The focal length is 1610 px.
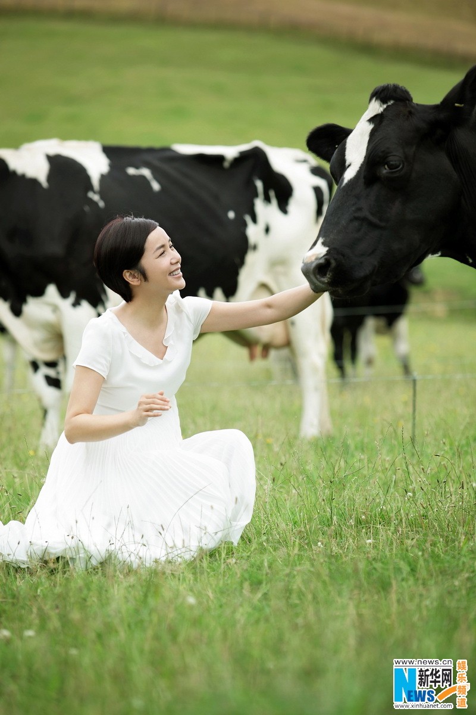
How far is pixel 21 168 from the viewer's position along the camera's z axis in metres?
11.8

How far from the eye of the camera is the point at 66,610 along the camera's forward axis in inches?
221

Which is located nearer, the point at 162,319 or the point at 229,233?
the point at 162,319

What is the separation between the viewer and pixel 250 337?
13953mm

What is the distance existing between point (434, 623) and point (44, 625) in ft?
4.31

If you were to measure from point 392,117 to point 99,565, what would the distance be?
2315 millimetres

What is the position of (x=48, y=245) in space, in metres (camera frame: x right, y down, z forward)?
(-1.35, -0.80, 11.43)

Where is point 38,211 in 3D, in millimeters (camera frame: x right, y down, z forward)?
(-1434, -1045, 11562)

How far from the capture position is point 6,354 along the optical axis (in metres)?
20.1

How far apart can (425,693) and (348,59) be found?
66.5m

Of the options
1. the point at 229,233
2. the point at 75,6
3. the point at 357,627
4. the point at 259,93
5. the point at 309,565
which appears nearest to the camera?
the point at 357,627

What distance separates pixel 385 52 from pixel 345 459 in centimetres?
6607

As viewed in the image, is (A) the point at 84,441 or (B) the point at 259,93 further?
(B) the point at 259,93

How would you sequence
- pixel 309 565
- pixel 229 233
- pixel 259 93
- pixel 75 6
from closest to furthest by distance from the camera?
pixel 309 565, pixel 229 233, pixel 259 93, pixel 75 6

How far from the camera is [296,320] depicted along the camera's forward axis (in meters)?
14.1

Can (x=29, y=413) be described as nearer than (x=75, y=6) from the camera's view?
Yes

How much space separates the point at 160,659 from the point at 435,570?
5.32 ft

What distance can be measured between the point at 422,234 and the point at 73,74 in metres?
59.1

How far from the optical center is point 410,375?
22.1 meters

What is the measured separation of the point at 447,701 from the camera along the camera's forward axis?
4.69 meters

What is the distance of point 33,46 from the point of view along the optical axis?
67.4 meters

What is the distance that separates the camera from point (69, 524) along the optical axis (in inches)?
268

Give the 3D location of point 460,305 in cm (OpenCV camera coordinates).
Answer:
(514, -120, 3722)
